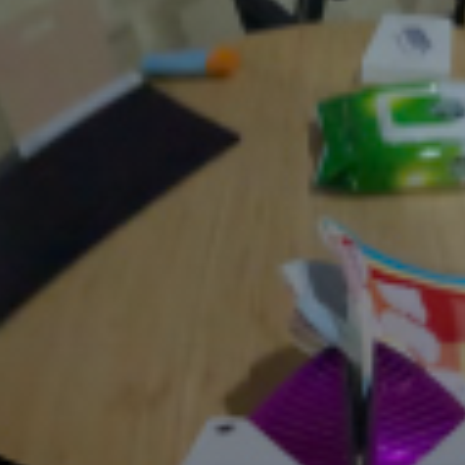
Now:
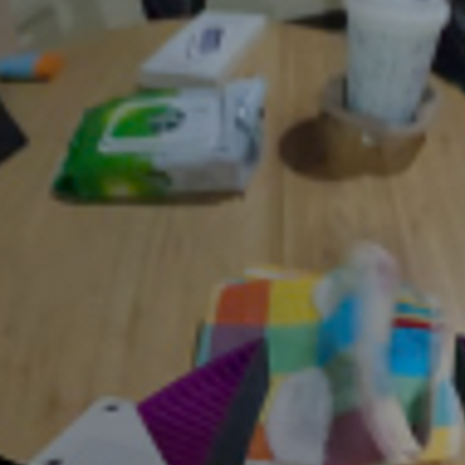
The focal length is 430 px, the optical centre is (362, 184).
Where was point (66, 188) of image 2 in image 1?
[335, 182]
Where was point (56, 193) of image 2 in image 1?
[321, 188]
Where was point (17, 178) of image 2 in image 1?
[247, 175]
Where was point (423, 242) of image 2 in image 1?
out of view
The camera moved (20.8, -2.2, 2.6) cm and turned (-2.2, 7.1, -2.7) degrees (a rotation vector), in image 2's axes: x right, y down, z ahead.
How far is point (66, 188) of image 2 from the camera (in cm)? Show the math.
Match in image 1: (335, 182)
Lens distortion: too large to triangulate
Depth by eye ~ 32.5 cm
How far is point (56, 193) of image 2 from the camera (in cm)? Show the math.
Match in image 1: (321, 188)
Lens distortion: too large to triangulate
Depth by eye ~ 32.7 cm
